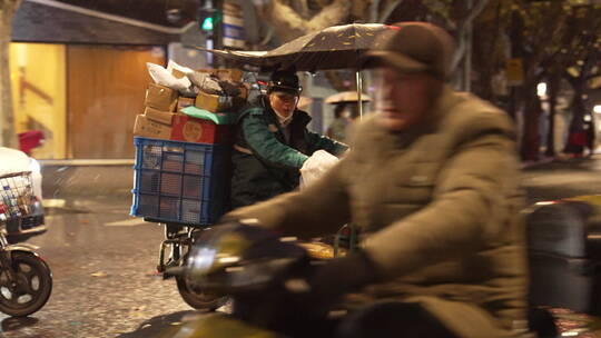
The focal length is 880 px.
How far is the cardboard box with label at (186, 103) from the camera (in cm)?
660.4
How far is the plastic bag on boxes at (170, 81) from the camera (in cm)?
662.1
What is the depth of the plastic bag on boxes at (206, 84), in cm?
654.3
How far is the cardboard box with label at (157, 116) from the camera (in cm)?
650.4
